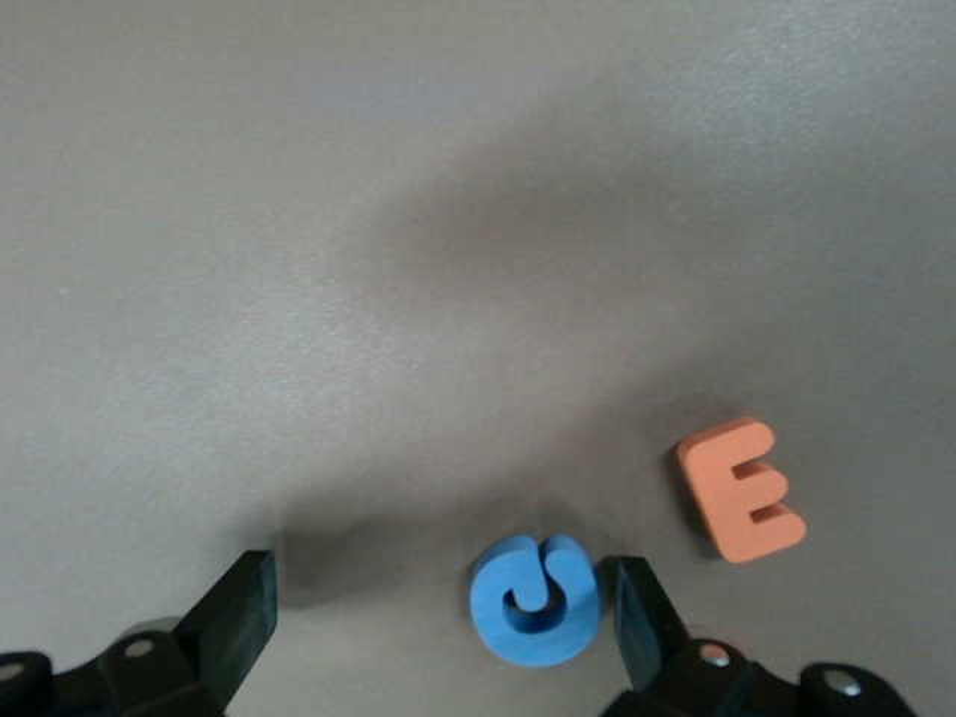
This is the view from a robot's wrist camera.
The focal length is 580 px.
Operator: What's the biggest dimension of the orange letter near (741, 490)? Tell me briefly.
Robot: 33 mm or so.
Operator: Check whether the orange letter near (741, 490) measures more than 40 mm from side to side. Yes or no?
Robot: No.
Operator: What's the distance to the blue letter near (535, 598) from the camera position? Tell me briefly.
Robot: That's 142 mm.
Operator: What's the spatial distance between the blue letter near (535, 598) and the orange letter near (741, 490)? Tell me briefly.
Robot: About 56 mm, straight-line.
